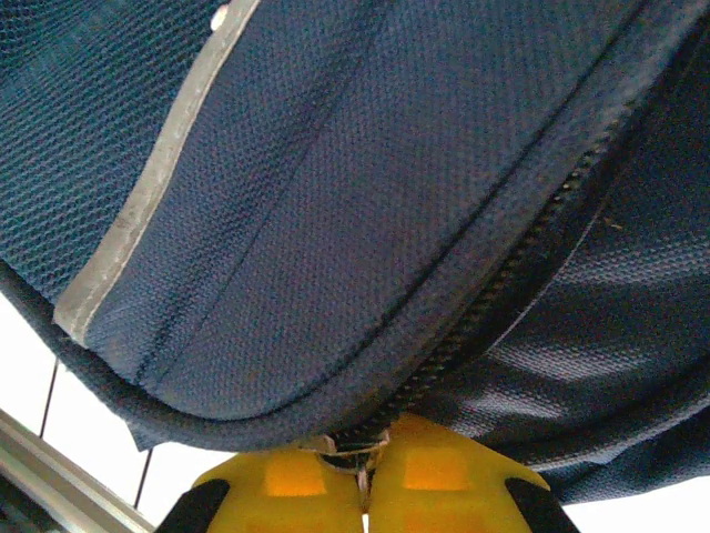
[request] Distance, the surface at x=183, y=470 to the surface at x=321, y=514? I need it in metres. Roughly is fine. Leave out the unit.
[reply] 0.27
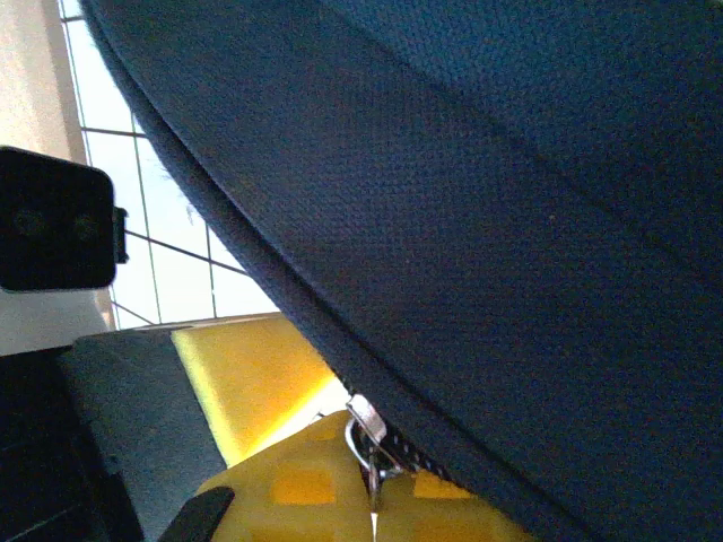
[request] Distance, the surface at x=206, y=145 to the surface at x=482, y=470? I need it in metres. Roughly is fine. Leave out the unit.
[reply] 0.06
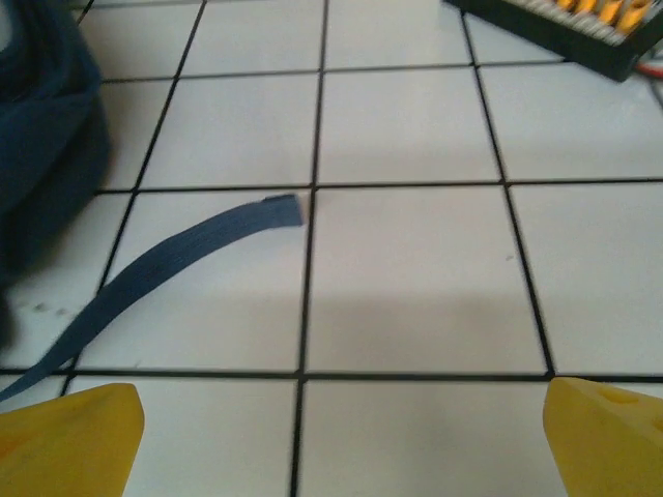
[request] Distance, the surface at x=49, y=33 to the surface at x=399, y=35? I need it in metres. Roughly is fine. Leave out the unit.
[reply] 0.21
